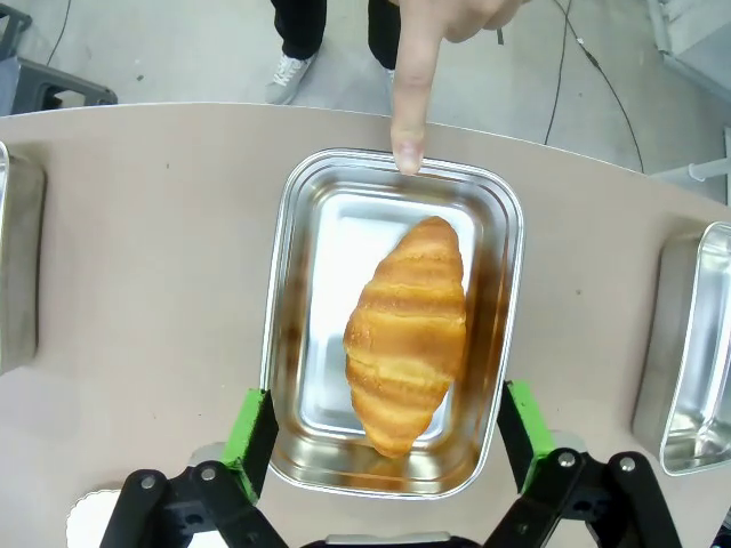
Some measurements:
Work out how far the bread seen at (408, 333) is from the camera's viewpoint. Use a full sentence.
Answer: The bread seen at (408, 333) lies at roughly 21.7 cm from the camera.
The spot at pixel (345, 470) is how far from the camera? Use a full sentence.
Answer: Looking through the camera, the spot at pixel (345, 470) is about 22.9 cm away.
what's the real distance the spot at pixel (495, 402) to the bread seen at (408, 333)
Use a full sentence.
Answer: The spot at pixel (495, 402) and the bread seen at (408, 333) sit about 6.2 cm from each other.
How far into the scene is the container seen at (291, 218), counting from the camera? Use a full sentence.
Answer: The camera's distance to the container seen at (291, 218) comes out to 21.1 cm.
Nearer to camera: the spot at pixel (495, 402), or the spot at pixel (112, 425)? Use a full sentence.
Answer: From the camera's viewpoint, the closer of the spot at pixel (495, 402) and the spot at pixel (112, 425) is the spot at pixel (495, 402).
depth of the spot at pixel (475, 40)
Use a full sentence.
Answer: From the lens, the spot at pixel (475, 40) is about 111.5 cm away.
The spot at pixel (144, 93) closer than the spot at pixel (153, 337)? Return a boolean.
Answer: False
